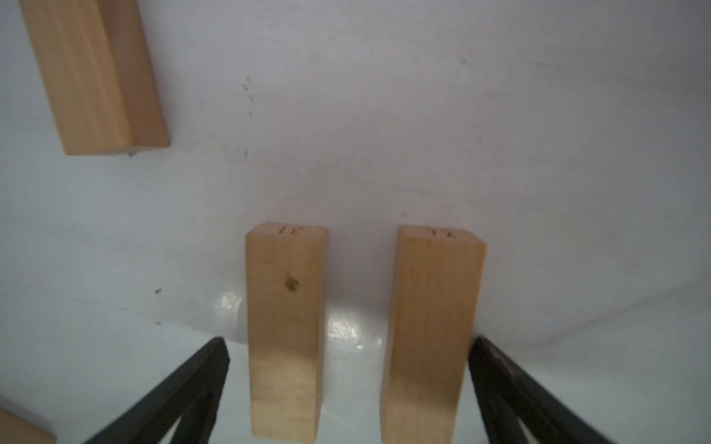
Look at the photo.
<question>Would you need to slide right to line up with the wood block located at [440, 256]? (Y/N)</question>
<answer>Y.</answer>
